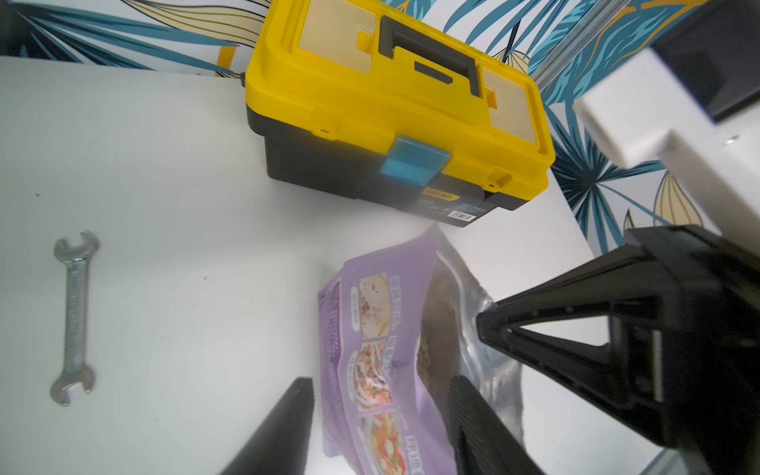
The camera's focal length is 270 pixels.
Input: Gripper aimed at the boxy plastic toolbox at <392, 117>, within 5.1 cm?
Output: No
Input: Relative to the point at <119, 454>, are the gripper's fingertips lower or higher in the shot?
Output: Higher
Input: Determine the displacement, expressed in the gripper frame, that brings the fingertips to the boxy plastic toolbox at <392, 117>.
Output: Right: 1.2 cm, up: 6.7 cm, forward: 22.2 cm
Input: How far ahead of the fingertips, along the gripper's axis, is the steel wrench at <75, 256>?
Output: 16.7 cm
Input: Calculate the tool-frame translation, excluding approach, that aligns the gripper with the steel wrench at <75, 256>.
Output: Left: 30.5 cm, down: 4.9 cm
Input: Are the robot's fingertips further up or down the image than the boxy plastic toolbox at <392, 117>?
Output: Down
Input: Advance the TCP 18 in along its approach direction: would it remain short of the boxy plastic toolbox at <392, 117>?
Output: No
